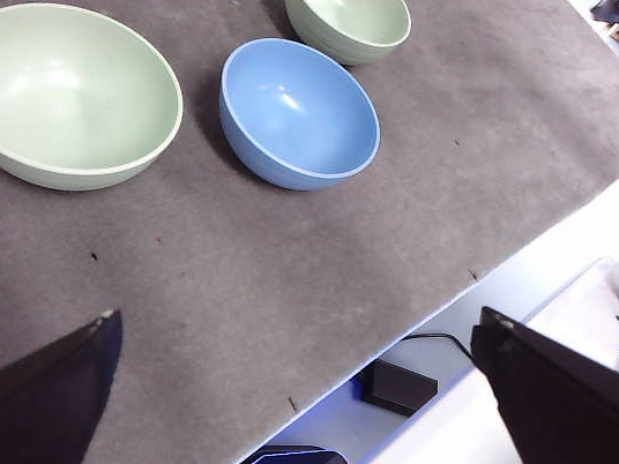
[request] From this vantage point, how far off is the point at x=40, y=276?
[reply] Approximately 319 mm.
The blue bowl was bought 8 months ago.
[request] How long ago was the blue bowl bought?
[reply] The blue bowl was bought 8 months ago.
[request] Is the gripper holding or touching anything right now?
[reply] No, the gripper's fingers are open and don't appear to be holding or touching anything.
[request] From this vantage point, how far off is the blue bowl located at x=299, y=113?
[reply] It's about 479 mm away.
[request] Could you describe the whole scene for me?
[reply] Three empty bowls, two pale green and one blue, sit on a greyish-brown surface with a few small dark specks on it. Dark gripper fingers reach in from the lower left and lower right corners. Beyond the edge of the surface, at the lower right, there is a pale area with a black box-shaped object and a dark cable.
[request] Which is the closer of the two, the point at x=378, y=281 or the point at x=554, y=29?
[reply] The point at x=378, y=281.
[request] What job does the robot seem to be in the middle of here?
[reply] Possibly sorting or stacking bowls
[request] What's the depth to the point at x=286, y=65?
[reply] Roughly 462 mm.
